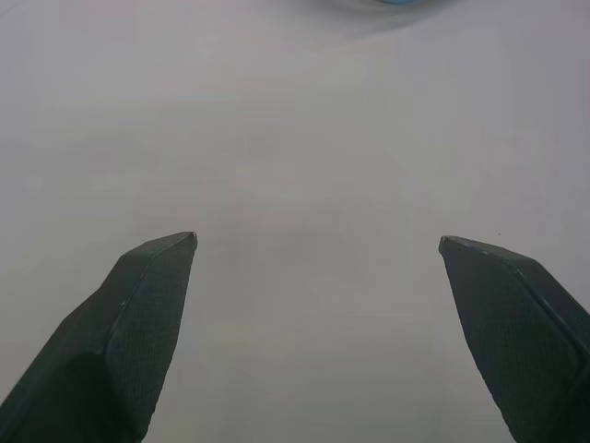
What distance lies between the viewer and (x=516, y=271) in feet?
0.23

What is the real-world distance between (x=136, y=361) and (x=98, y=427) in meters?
0.01

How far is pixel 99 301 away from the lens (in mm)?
62

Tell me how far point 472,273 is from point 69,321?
8.2 cm

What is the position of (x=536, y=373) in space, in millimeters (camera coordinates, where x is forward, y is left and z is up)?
(63, -42, -26)

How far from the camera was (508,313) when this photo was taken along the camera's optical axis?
0.07m

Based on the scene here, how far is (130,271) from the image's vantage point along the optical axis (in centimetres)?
6.8

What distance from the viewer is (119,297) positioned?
6.2 cm

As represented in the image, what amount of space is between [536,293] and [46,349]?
8.3cm

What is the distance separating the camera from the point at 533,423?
6.4 cm

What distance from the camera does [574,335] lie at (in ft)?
0.19

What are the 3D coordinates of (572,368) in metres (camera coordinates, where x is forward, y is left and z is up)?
(0.056, -0.043, -0.023)

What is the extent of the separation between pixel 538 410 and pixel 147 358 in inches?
2.79

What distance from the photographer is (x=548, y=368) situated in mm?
60

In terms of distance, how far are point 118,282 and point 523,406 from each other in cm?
7.8

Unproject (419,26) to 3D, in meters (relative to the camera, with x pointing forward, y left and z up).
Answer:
(0.199, -0.069, 0.109)

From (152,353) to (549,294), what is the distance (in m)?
0.07

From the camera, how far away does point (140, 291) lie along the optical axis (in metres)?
0.07
